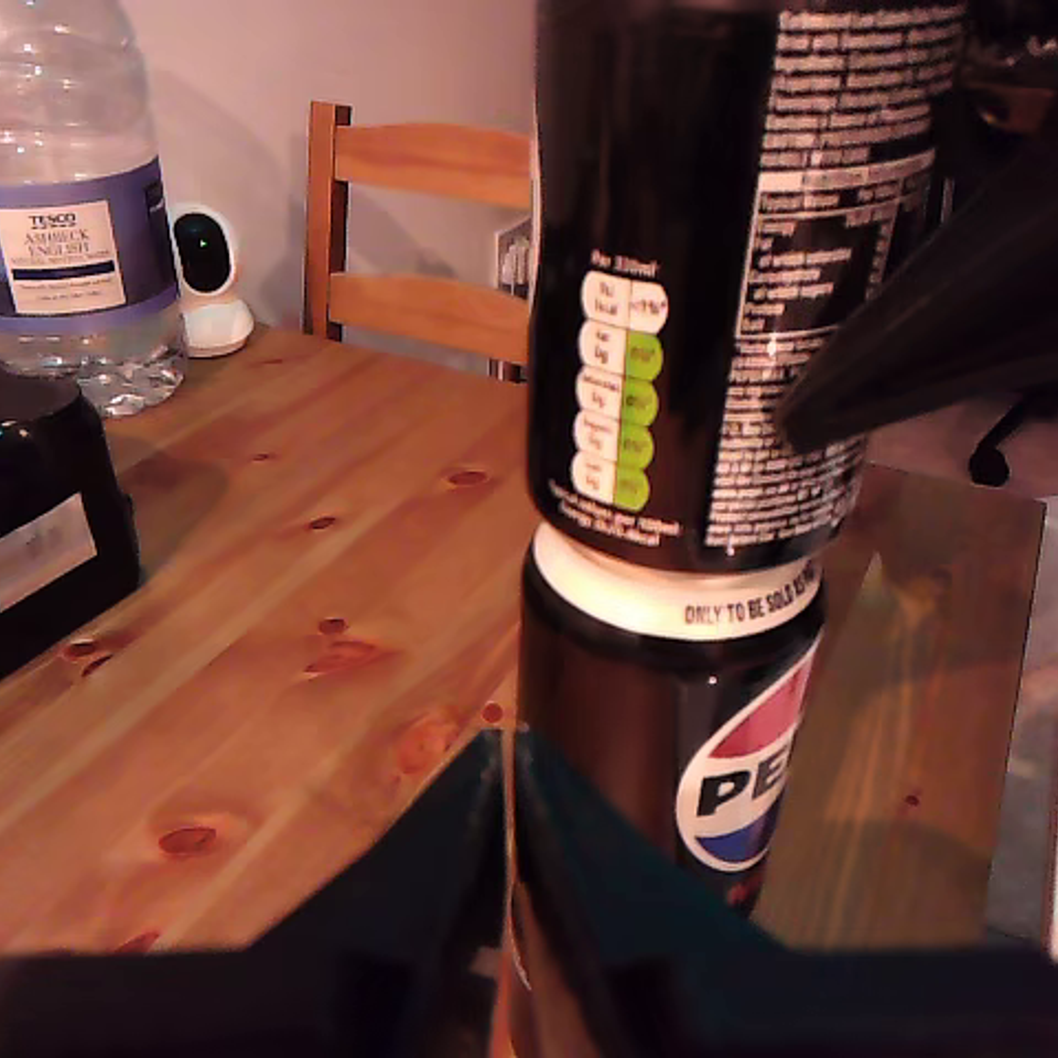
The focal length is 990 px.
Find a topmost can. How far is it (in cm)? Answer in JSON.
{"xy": [735, 153], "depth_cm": 14.0}
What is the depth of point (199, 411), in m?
0.757
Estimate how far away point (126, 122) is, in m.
0.677
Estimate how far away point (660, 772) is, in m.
0.203
